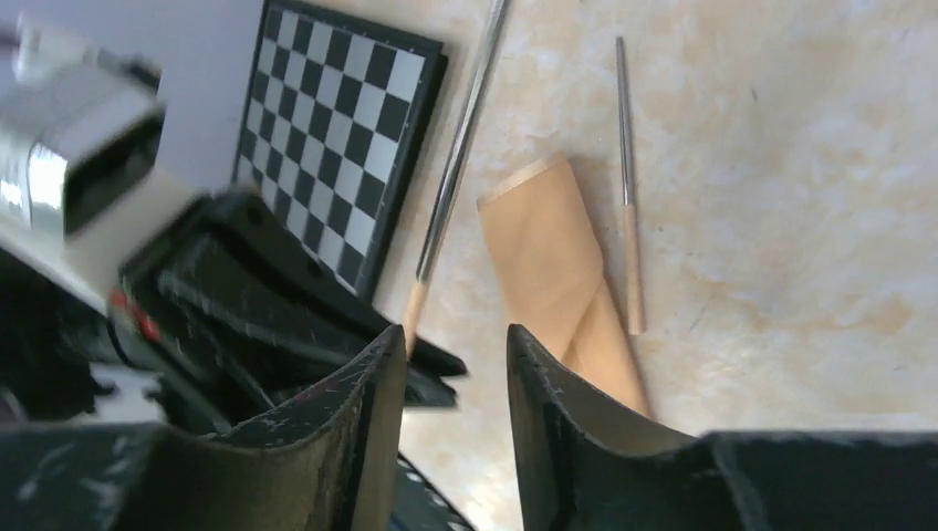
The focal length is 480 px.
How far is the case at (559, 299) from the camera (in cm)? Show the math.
Real size: about 7.2 cm
Opposite edges: (507, 316), (607, 284)
Size in pixels = sqrt((607 - 507)^2 + (316 - 284)^2) = 105 px
Distance = focal length * real size / size in pixels = 480 * 7.2 / 105 = 32.9 cm
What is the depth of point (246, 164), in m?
0.590
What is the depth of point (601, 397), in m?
0.091
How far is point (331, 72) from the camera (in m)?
0.465
